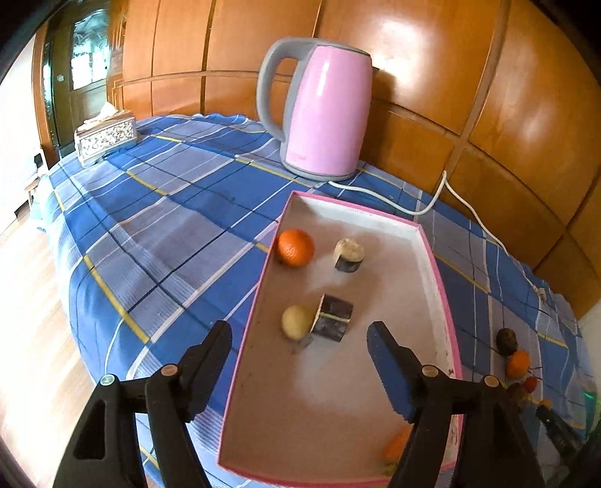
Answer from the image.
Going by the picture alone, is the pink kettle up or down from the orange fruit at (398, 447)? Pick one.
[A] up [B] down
[A]
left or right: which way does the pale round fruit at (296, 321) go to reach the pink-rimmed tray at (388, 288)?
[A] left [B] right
[B]
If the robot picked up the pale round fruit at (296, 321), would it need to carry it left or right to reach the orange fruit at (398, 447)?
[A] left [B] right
[B]
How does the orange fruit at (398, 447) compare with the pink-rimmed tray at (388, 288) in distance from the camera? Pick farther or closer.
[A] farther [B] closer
[B]
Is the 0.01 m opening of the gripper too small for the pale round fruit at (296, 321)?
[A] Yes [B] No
[A]
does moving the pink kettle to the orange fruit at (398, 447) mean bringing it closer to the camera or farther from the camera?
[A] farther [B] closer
[B]
